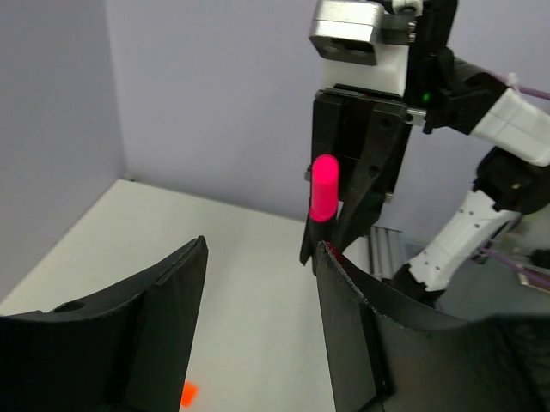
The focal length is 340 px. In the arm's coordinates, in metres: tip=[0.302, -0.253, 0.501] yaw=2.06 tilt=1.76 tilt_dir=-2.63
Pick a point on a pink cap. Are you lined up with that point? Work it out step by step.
Pink cap: at (325, 167)
Going straight down, the gripper lands: below the picture
Offset right in the picture ≈ 0.037 m
Offset up in the picture ≈ 0.073 m
Picture right, in the arm's axes = (cos(yaw), sin(yaw)) = (cos(2.06), sin(2.06)) = (-0.470, 0.883)
Picture up, in the arm's axes = (-sin(yaw), cos(yaw)) = (-0.883, -0.470)
Move = offset right * picture right + offset up * picture up = 0.037 * (-0.470, 0.883) + 0.073 * (-0.883, -0.470) = (-0.082, -0.002) m
Goal = tip + move = (0.302, -0.253) + (-0.082, -0.002) = (0.220, -0.255) m
Distance to move = sqrt((-0.082)^2 + (-0.002)^2) = 0.082 m
Lined up (within 0.02 m)? 0.082 >= 0.02, so no
